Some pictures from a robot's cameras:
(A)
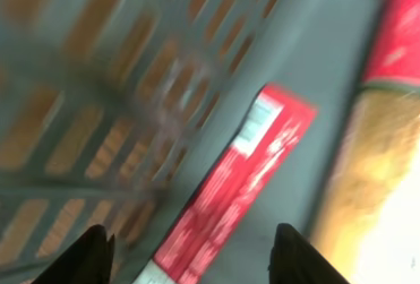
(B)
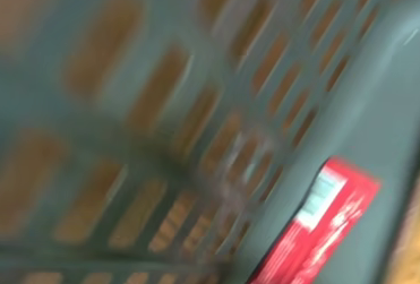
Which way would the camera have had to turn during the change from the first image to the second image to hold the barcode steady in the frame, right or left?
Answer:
Right
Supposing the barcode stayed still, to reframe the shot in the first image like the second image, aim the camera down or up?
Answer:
Up
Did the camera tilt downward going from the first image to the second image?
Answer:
No
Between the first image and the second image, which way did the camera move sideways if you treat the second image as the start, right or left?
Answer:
Right
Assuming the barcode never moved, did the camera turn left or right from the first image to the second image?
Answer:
Left
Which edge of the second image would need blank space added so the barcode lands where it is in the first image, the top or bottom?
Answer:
Bottom
